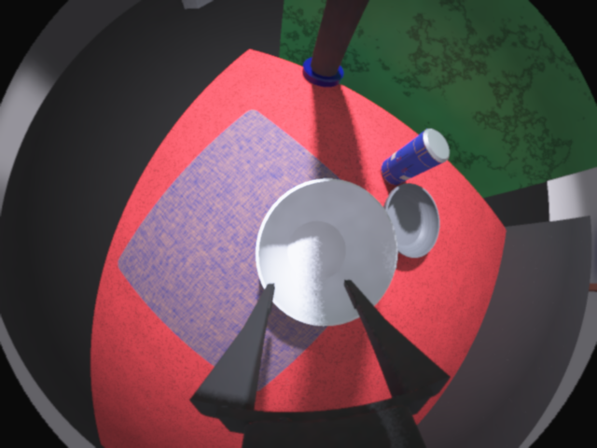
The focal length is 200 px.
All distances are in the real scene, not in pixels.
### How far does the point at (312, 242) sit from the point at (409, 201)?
20.6cm.

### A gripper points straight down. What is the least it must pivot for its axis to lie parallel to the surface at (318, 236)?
90°.

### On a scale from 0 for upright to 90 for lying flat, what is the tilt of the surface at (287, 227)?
38°.

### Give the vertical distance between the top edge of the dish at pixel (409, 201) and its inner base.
3.2cm.

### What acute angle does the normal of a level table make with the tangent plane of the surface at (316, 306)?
22°.

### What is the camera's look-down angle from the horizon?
81°.

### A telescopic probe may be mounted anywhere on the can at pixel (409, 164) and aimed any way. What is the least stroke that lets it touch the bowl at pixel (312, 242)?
9.4cm.

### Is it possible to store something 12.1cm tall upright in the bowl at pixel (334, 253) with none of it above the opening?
No.

